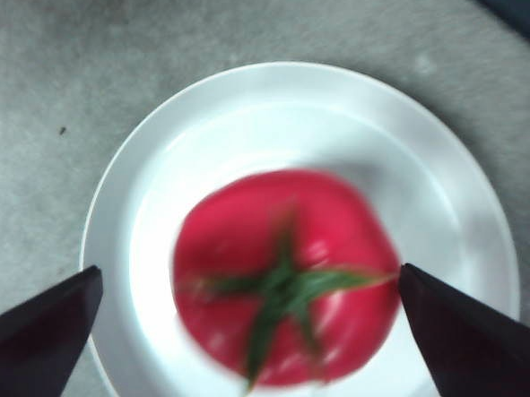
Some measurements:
The plate at x=180, y=145 — left of the gripper or not? Return a boolean.
True
Give the along-axis distance from the fingertip plane to the plate at x=180, y=145. Measure in cm. Round it.
Approx. 9 cm
How far left/right must the TCP travel to sit in line with the tomato at x=285, y=275? Measure in cm. Round it.
Right: 1 cm
According to the camera on the gripper, do we move up or down to point at the plate at x=180, y=145?
Up
